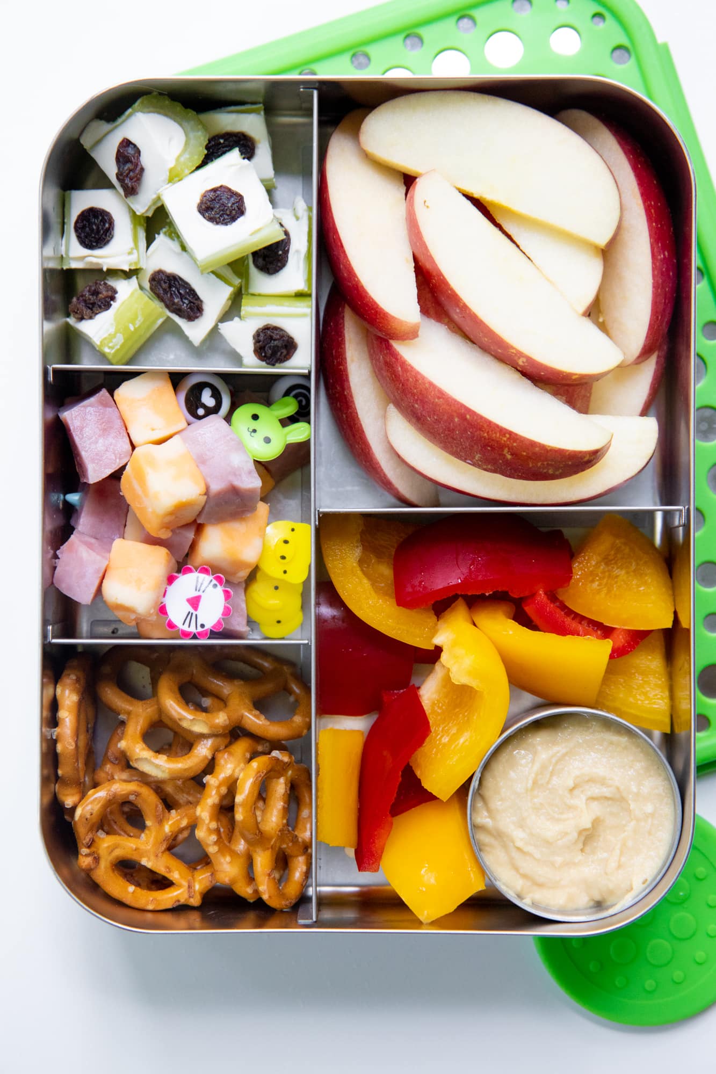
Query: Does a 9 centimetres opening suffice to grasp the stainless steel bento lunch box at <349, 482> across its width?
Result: No.
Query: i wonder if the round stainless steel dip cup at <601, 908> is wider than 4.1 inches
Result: No.
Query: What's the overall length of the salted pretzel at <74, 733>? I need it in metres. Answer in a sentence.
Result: The longest visible dimension of the salted pretzel at <74, 733> is 0.041 metres.
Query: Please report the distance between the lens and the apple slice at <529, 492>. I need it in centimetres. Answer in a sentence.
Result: Along the camera's viewing axis, the apple slice at <529, 492> is 26.9 centimetres out.
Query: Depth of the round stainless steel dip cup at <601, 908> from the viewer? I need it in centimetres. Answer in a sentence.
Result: Relative to the camera, the round stainless steel dip cup at <601, 908> sits at a depth of 26.8 centimetres.
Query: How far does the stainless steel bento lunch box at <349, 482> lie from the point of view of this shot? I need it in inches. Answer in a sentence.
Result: The stainless steel bento lunch box at <349, 482> has a depth from the camera of 11.3 inches.
